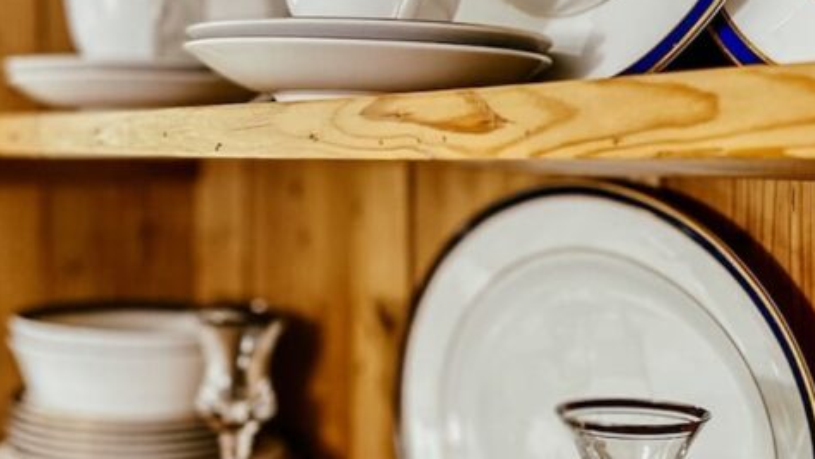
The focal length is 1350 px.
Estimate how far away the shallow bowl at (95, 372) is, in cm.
130.2
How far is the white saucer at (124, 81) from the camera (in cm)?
117.2
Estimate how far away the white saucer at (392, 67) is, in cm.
73.4
